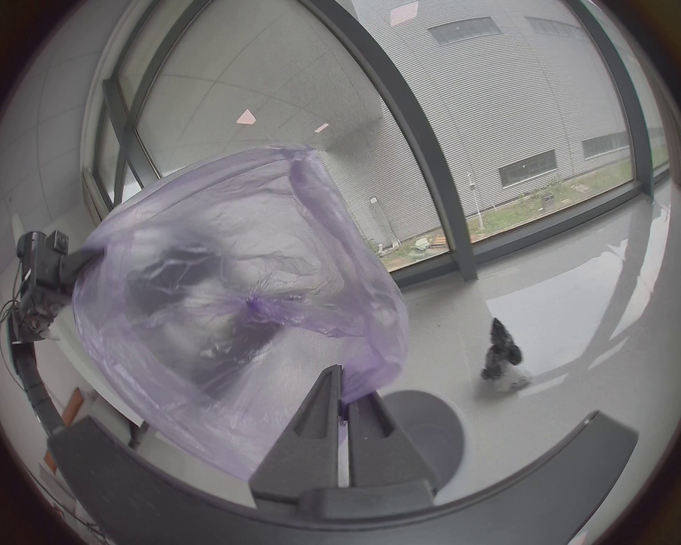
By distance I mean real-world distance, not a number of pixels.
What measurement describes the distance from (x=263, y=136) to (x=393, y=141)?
550mm

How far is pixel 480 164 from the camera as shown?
52.1 centimetres

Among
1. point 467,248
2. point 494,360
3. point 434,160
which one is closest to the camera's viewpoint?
point 494,360

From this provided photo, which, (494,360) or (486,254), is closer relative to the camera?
(494,360)

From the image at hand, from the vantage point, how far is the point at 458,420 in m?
0.214

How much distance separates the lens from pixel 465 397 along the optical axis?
37.4cm

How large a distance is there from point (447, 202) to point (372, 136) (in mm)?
363

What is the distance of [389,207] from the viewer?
0.729m

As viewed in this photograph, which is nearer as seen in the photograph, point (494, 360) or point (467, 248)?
point (494, 360)

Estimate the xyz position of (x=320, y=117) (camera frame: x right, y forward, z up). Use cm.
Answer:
(-7.2, 58.0, 59.7)

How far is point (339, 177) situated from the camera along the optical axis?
710 millimetres

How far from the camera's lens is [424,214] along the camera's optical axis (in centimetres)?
70.1

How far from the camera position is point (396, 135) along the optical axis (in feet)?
1.831

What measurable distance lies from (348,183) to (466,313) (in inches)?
26.46

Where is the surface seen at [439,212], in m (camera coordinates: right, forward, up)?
(0.392, 0.644, 0.233)

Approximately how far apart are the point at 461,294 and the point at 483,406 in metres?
0.409

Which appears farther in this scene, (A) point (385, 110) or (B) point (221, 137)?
(B) point (221, 137)

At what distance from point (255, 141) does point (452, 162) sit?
821 mm

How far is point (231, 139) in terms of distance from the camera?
2.256ft

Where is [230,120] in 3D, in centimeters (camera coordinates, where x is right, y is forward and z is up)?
(-49.7, 62.2, 69.6)

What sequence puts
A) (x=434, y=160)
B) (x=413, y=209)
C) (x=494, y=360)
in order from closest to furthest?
(x=494, y=360)
(x=434, y=160)
(x=413, y=209)

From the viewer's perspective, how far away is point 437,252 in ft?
2.549

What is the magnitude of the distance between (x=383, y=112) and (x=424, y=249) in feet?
1.923
